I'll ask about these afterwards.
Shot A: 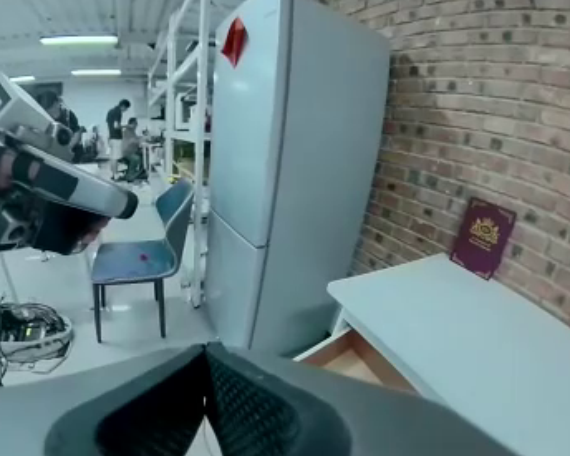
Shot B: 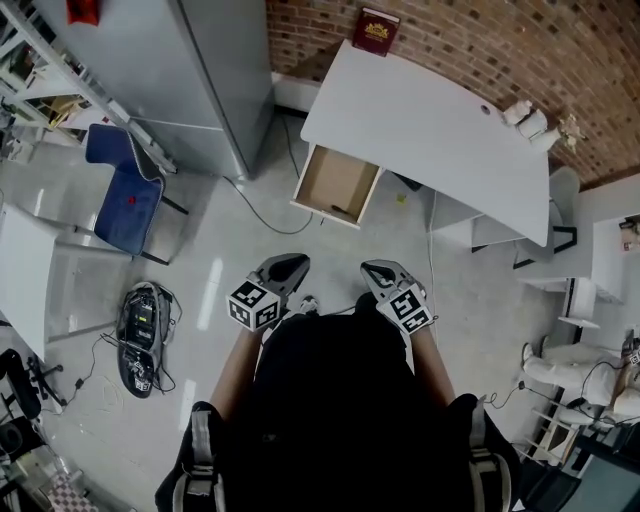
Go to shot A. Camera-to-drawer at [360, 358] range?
0.67 m or so.
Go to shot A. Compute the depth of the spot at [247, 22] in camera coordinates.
It's roughly 0.71 m from the lens.
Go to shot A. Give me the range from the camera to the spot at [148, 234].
Maybe 2.18 m.
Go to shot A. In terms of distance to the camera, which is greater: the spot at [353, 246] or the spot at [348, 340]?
The more distant is the spot at [353, 246].
